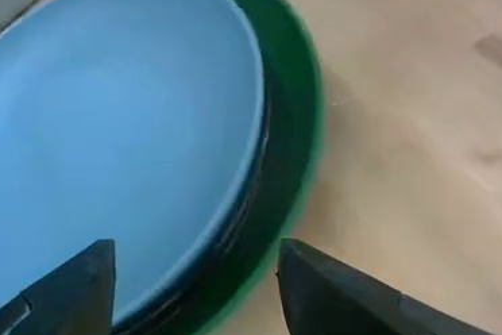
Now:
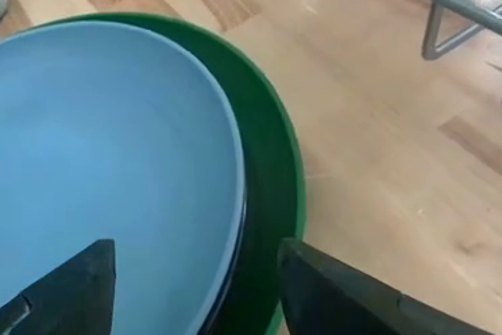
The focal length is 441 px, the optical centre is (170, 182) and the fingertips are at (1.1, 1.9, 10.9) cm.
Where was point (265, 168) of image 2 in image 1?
[293, 96]
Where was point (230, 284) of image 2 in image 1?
[250, 195]
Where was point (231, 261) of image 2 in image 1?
[245, 183]
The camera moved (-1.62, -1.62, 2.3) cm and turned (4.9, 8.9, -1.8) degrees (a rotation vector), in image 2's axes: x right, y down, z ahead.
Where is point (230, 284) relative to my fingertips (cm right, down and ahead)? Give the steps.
Same point in image 1: (250, 195)
Lens distortion: small
Corrected for the turn = (250, 195) rotated by (-4.9, -8.9, 1.8) degrees = (180, 234)
Disparity in x = 180 - 230 = -50 px
Pixels from centre = 180 - 170 = 10 px
Depth = (focal length × move right - pixels from centre × move ahead) / disparity = (441 × (-1.62) - 10 × 2.3) / (-50) = (-714.42 - 23) / (-50) = -737.42 / (-50) = 14.7 cm
Right of the camera = (x - centre x) × depth / focal length = (230 - 170) × 14.7 / 441 = 2.0 cm
Down from the camera = (y - centre y) × depth / focal length = (284 - 182) × 14.7 / 441 = 3.4 cm
Offset = (right, down, depth) - fingertips = (2.0, 3.4, 14.7) - (1.1, 1.9, 10.9) = (0.9, 1.5, 3.8) cm
Is that point where the fingertips would close? no
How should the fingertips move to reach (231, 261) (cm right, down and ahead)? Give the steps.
Same point in image 1: (245, 183)
Lens distortion: small
Corrected for the turn = (245, 183) rotated by (-4.9, -8.9, 1.8) degrees = (175, 222)
Disparity in x = 175 - 231 = -56 px
Pixels from centre = 175 - 170 = 5 px
Depth = (focal length × move right - pixels from centre × move ahead) / disparity = (441 × (-1.62) - 5 × 2.3) / (-56) = (-714.42 - 11.5) / (-56) = -725.92 / (-56) = 13.0 cm
Right of the camera = (x - centre x) × depth / focal length = (231 - 170) × 13.0 / 441 = 1.8 cm
Down from the camera = (y - centre y) × depth / focal length = (261 - 182) × 13.0 / 441 = 2.3 cm
Offset = (right, down, depth) - fingertips = (1.8, 2.3, 13.0) - (1.1, 1.9, 10.9) = (0.7, 0.4, 2.1) cm
Is that point where the fingertips would close? no
